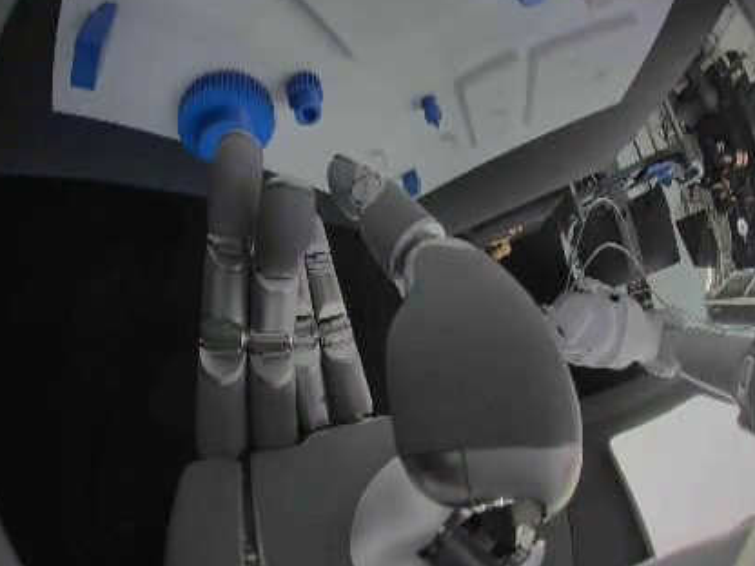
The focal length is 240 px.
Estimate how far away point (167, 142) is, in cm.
12.5
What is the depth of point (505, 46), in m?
0.128
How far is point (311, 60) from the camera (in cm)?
11.4
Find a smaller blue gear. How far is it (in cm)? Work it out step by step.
Location: (307, 95)
Edges: (303, 71), (303, 124)
Apparent size = 124 - 71 = 53 px
Physical size ~ 2.6 cm
Depth = focal length * physical size / apparent size = 240 * 2.6 / 53 = 11.8 cm
